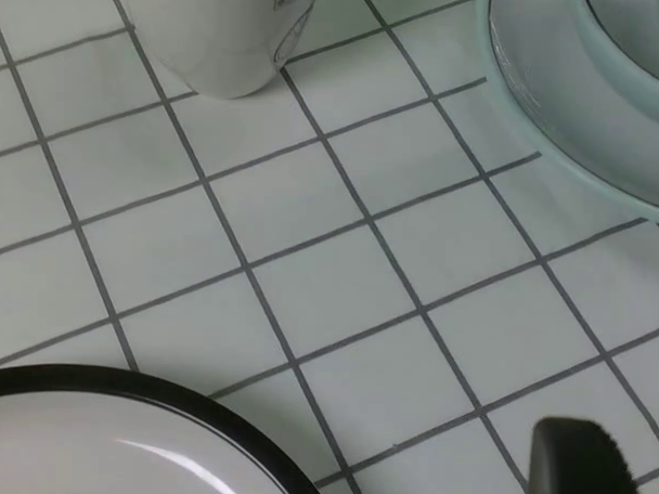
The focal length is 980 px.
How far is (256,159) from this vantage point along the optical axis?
368 millimetres

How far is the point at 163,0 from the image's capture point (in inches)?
12.45

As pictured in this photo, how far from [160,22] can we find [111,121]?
59mm

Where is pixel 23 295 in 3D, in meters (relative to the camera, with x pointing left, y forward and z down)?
(0.104, 0.335, 0.016)

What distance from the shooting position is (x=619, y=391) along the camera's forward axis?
325 mm

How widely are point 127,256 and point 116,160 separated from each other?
0.042 m

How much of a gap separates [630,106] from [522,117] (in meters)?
0.046

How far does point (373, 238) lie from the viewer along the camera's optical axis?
1.155ft

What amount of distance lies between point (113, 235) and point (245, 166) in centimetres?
5.5

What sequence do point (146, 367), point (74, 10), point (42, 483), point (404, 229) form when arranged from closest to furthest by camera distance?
point (42, 483)
point (146, 367)
point (404, 229)
point (74, 10)

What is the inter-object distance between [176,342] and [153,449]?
0.143ft

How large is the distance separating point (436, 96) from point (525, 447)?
0.146 meters

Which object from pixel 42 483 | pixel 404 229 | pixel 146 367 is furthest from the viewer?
pixel 404 229

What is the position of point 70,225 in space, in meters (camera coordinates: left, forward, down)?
(0.092, 0.350, -0.008)

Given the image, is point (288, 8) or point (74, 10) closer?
point (288, 8)

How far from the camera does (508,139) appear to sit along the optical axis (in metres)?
0.378

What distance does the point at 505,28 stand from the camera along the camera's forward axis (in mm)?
387

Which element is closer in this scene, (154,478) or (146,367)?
(154,478)

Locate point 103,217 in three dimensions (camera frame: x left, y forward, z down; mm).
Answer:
(81, 353, -11)

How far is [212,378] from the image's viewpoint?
12.66 inches

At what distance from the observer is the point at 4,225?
0.349 metres

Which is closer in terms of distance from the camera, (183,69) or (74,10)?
(183,69)

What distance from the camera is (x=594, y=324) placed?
0.337m
